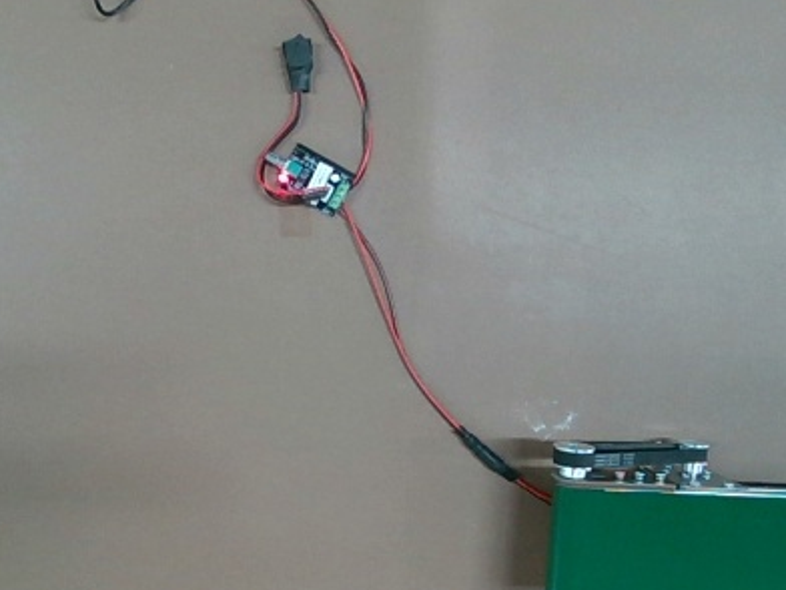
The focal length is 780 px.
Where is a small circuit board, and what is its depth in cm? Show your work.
Pixel: (309, 171)
Edges: (283, 162), (346, 197)
Apparent size = √((346 - 283)² + (197 - 162)²) = 72 px
Actual size ≈ 5.2 cm
Depth = focal length × actual size / apparent size = 780 × 5.2 / 72 = 56.3 cm
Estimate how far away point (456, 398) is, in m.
0.592
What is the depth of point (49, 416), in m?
0.587
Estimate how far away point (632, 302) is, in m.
0.587
